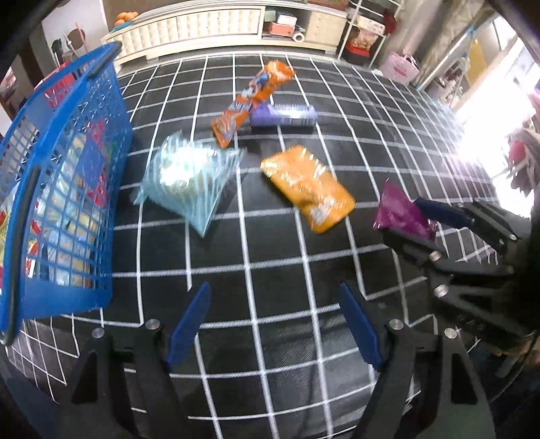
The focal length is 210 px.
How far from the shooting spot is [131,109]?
0.209 metres

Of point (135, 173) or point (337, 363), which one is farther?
point (135, 173)

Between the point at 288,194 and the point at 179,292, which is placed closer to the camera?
the point at 179,292

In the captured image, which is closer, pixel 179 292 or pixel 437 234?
pixel 179 292

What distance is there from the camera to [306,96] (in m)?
0.247

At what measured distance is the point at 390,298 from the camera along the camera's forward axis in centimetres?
16.8

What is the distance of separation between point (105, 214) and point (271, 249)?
0.156 meters

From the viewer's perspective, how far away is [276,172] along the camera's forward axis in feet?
0.608

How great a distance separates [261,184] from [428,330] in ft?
0.787

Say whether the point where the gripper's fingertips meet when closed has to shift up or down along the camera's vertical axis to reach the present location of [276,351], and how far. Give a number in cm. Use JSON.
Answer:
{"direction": "down", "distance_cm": 6.3}

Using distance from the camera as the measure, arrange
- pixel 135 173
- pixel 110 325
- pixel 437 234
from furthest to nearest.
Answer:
pixel 437 234
pixel 135 173
pixel 110 325

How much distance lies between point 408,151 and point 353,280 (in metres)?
0.215

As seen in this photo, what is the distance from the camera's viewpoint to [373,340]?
0.213ft

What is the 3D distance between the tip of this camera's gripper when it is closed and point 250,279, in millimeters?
35

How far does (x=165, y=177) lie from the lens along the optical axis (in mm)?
147

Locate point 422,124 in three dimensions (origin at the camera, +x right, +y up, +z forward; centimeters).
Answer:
(28.1, 19.3, 28.0)

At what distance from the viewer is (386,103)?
0.278 meters

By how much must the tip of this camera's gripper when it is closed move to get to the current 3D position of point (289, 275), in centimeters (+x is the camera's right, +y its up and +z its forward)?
(1.3, -0.5, 3.4)

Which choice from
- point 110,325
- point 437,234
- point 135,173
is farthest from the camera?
point 437,234

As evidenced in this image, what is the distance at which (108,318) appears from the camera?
4.99 inches

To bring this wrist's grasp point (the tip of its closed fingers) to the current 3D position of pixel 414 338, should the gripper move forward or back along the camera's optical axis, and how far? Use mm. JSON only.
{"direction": "back", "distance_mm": 72}

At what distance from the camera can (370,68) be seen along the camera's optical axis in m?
1.123

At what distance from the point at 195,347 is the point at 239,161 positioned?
17.2 cm

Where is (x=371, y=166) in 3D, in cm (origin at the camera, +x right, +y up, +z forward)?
(11.4, 7.1, 21.7)

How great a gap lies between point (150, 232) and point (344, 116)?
271 mm

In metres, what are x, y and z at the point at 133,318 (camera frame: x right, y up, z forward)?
(-0.118, -0.078, 0.133)

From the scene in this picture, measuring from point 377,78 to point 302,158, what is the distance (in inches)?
13.09
